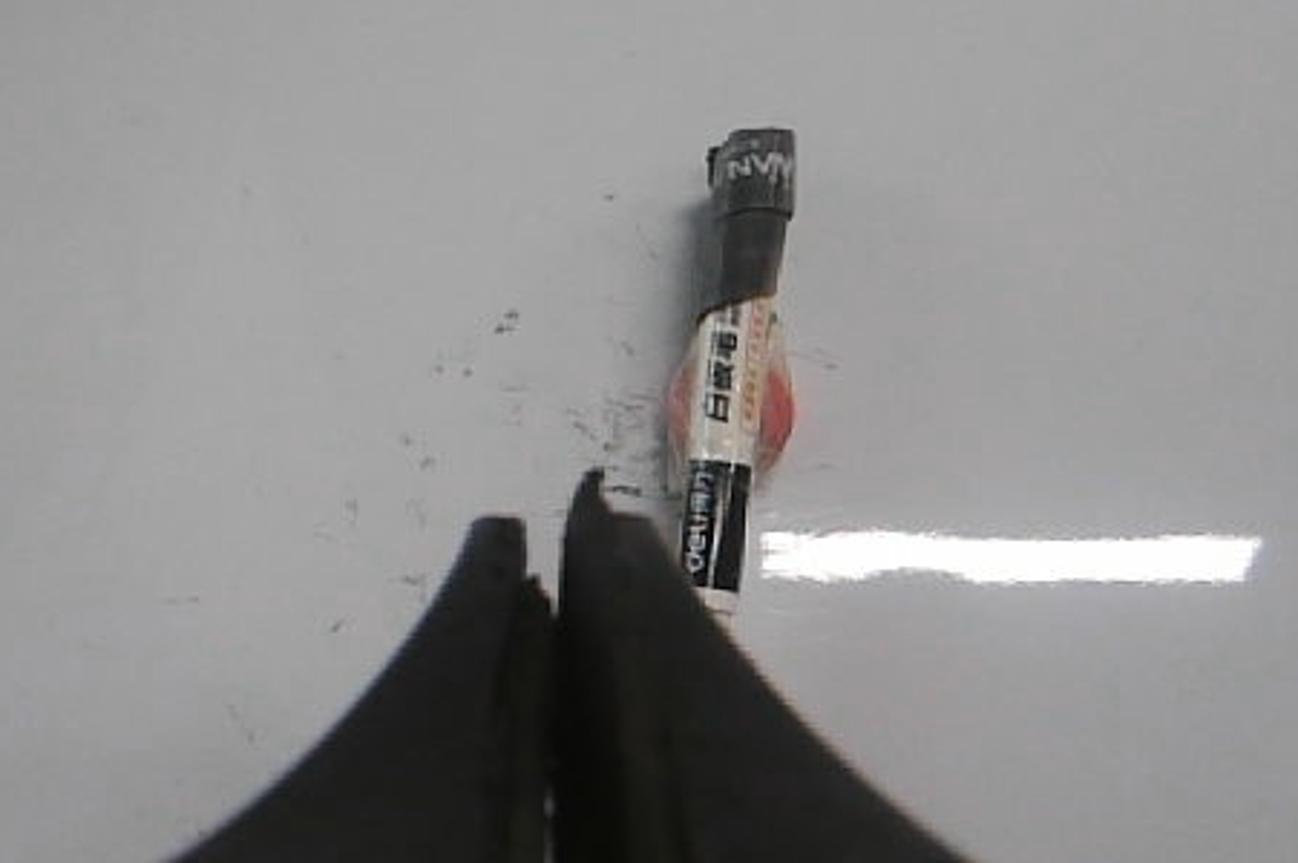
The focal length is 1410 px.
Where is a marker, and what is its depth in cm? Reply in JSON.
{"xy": [729, 395], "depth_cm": 31.5}
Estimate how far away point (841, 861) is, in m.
0.070
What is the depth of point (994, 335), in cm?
34.1
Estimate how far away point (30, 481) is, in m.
0.351
